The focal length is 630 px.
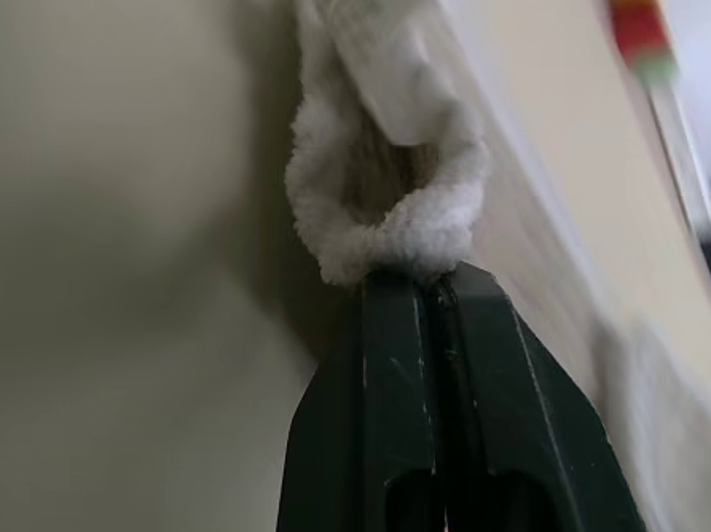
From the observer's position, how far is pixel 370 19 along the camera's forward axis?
11.3cm

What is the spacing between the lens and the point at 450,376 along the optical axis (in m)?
0.068

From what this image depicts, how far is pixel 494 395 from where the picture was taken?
0.064m

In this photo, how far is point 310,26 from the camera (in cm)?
12.1

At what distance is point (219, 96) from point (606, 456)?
7.6 cm

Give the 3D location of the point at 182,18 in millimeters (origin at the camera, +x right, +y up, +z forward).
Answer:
(-28, 41, 99)

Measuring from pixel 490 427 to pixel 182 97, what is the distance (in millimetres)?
67

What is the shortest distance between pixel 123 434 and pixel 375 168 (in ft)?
0.194

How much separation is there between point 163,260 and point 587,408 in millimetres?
57

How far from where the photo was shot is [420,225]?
0.283 feet

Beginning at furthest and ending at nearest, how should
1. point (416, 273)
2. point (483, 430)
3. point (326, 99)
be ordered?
point (326, 99) → point (416, 273) → point (483, 430)

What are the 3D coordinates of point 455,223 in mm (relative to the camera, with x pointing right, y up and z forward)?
(14, 6, 87)

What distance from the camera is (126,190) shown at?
0.274 feet

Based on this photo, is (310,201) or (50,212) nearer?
(50,212)

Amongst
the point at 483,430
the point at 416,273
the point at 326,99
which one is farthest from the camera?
the point at 326,99

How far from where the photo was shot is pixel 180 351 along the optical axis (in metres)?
0.085

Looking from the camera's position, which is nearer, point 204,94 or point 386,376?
point 386,376

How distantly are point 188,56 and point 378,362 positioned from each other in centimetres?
6.2

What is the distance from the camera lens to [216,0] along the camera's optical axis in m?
0.106

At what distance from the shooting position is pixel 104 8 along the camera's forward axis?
0.087 meters

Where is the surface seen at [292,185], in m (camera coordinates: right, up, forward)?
(-0.010, 0.013, 0.103)

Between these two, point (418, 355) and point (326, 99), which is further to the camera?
point (326, 99)
